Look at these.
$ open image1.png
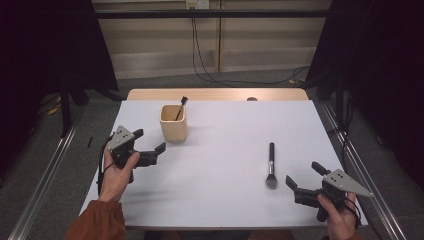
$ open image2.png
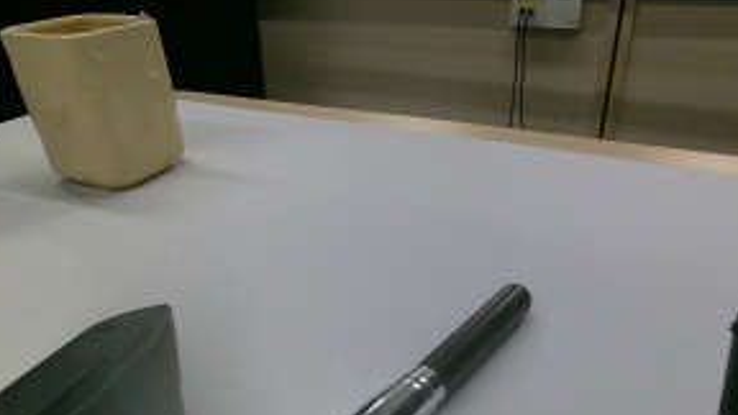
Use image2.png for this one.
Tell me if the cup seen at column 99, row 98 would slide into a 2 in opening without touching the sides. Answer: no
